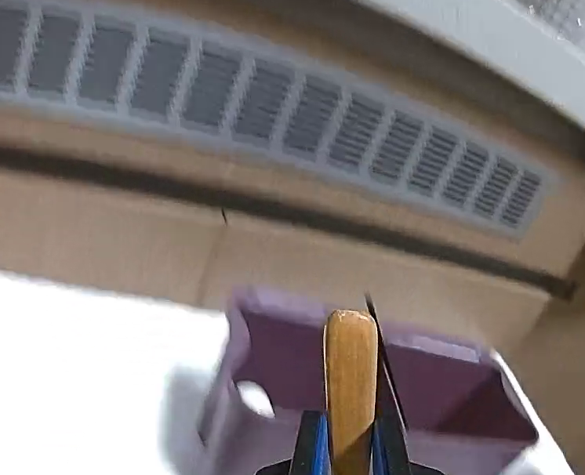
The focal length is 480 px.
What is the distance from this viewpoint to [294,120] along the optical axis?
1.111 feet

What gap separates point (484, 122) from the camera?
37.3cm

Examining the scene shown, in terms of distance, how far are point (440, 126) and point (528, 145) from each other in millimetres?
98

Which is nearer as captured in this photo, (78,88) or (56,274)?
(78,88)

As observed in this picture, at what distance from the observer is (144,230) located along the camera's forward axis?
0.358m

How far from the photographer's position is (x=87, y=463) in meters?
0.240

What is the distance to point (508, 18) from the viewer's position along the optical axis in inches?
11.91

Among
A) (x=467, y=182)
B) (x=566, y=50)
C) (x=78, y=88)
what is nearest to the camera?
(x=78, y=88)

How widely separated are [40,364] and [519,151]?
42.1 centimetres

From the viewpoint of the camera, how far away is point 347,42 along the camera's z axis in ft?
1.042

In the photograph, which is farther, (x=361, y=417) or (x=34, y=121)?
(x=34, y=121)

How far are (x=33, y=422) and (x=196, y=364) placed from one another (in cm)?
13.3

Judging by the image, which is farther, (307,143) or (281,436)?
(307,143)

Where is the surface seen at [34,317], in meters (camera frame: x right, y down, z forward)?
(-0.192, 0.053, 0.317)

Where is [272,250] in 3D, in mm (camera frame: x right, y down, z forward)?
(-16, 10, 395)

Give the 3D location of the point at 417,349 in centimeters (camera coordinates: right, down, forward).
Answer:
(7.7, 6.9, 28.6)

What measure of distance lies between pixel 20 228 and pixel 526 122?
0.424m

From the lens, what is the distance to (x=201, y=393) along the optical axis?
0.324m

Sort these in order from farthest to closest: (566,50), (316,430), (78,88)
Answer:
(566,50) > (78,88) > (316,430)

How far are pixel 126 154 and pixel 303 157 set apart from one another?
12.8cm

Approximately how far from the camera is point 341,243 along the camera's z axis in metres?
0.409

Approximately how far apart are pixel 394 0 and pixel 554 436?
78.7cm

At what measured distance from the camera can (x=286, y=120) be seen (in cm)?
33.7
